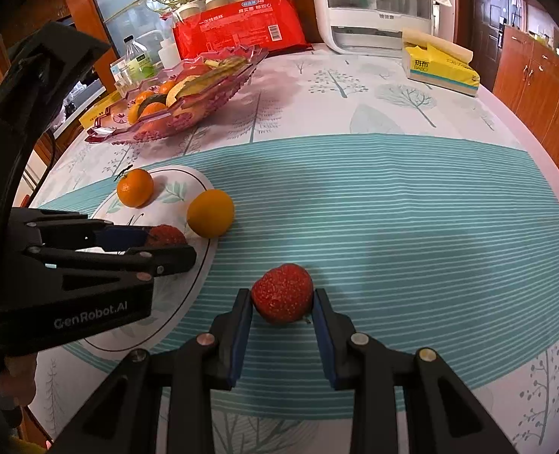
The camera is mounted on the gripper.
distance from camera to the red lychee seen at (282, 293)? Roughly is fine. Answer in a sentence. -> The distance from the camera to the red lychee seen at (282, 293) is 11 centimetres.
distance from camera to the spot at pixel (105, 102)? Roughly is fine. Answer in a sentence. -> The distance from the camera to the spot at pixel (105, 102) is 47 centimetres.
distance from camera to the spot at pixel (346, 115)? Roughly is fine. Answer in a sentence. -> The distance from the camera to the spot at pixel (346, 115) is 23 centimetres.
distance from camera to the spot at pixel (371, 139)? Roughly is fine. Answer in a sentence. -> The distance from the camera to the spot at pixel (371, 139) is 20 centimetres.
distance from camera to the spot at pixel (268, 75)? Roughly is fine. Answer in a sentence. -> The distance from the camera to the spot at pixel (268, 75) is 35 centimetres.
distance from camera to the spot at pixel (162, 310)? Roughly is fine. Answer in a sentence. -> The distance from the camera to the spot at pixel (162, 310) is 14 centimetres.
